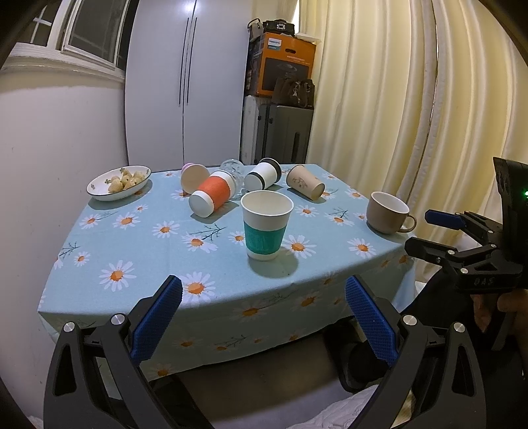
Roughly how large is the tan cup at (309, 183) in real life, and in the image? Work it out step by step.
True span: about 10.1 cm
Opposite edges: (289, 171), (322, 191)
Apparent span = sqrt((322 - 289)^2 + (191 - 171)^2) = 39 px
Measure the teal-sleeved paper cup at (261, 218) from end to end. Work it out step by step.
True span: about 10.7 cm
Opposite edges: (249, 256), (271, 191)
Apparent span = sqrt((271 - 249)^2 + (256 - 191)^2) = 69 px
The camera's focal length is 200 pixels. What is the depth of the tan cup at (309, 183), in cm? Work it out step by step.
Depth = focal length * true span / apparent span = 200 * 10.1 / 39 = 51.8 cm
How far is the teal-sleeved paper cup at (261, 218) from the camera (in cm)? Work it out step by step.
Depth = focal length * true span / apparent span = 200 * 10.7 / 69 = 31.0 cm
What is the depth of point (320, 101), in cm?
120.2
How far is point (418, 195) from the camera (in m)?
0.78
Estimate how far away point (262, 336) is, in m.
0.35
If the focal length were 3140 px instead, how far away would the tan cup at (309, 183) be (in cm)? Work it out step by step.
Depth = focal length * true span / apparent span = 3140 * 10.1 / 39 = 813.2 cm
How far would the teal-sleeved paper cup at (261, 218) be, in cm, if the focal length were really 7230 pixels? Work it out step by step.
Depth = focal length * true span / apparent span = 7230 * 10.7 / 69 = 1121.2 cm
